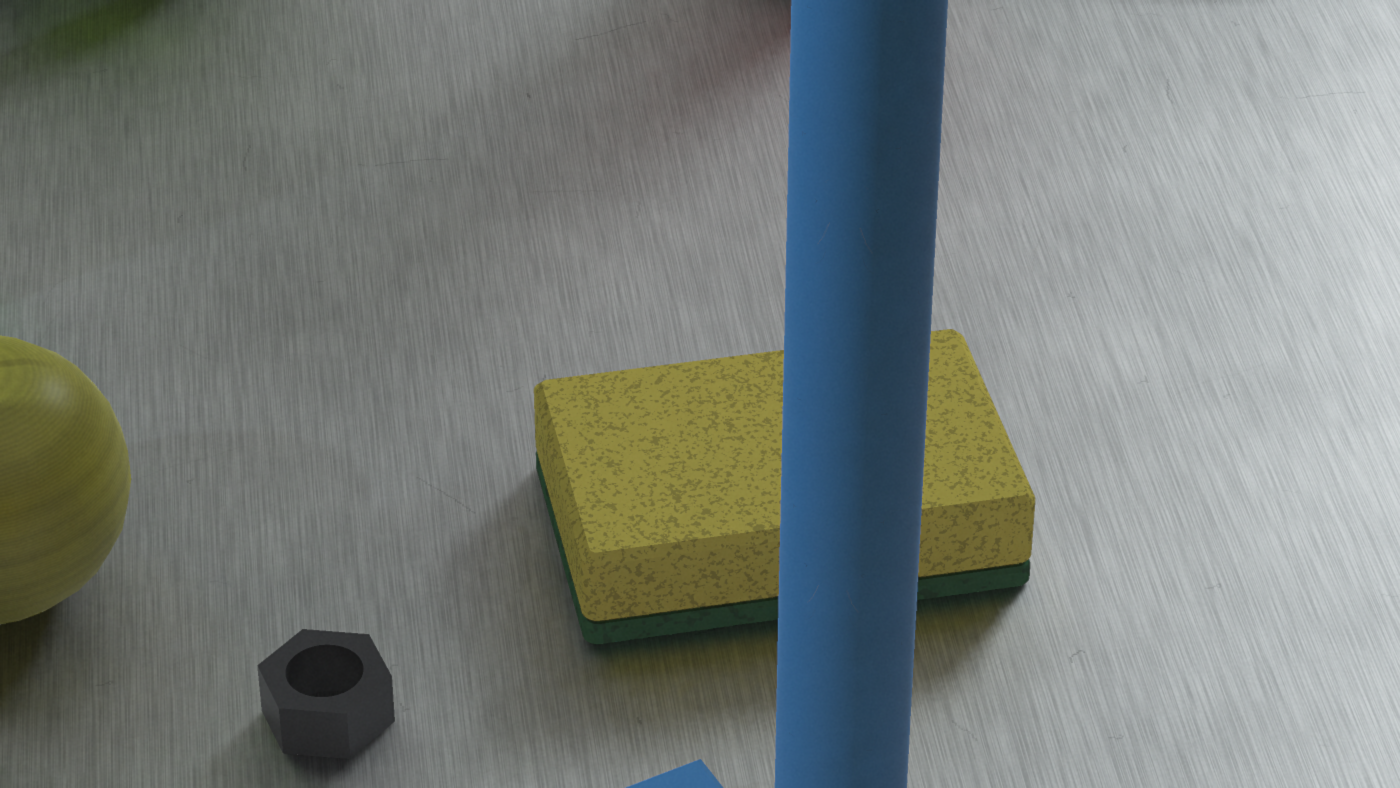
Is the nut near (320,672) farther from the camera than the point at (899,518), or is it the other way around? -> The nut near (320,672).
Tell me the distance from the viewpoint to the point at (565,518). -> 0.81 m, roughly.
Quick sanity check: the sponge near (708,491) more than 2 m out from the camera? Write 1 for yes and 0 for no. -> 0
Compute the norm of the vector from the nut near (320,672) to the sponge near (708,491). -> Looks like 0.10 m.
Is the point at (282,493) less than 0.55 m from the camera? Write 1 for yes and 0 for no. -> 0
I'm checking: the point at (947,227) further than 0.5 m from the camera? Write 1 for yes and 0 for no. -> 1
